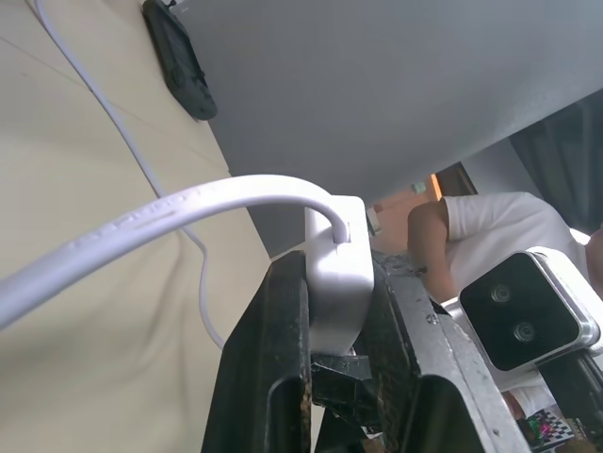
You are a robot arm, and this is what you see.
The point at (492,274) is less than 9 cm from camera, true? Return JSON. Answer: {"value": false}
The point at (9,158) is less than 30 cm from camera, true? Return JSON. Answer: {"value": true}
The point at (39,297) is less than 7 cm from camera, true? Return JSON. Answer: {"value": true}
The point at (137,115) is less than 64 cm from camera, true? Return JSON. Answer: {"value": true}
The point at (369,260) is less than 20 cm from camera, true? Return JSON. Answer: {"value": true}
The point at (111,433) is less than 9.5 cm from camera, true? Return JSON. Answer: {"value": false}
